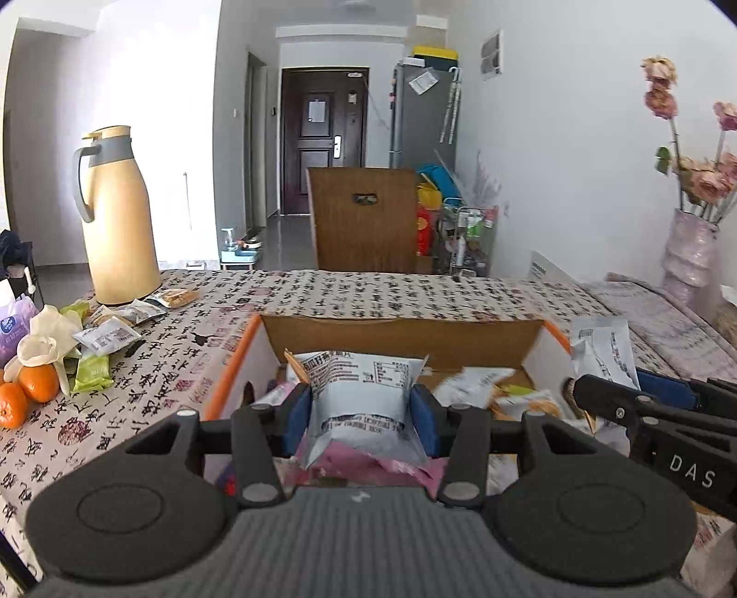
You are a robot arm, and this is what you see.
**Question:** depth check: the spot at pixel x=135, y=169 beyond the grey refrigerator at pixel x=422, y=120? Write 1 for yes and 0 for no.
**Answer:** 0

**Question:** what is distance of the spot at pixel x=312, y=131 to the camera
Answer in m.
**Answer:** 4.178

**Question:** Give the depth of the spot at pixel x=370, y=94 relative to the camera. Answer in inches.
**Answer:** 153.8

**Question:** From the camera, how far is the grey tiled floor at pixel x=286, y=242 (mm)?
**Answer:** 3419

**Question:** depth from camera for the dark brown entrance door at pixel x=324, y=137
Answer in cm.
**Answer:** 422.4

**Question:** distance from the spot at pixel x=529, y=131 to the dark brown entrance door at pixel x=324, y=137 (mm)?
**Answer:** 3396

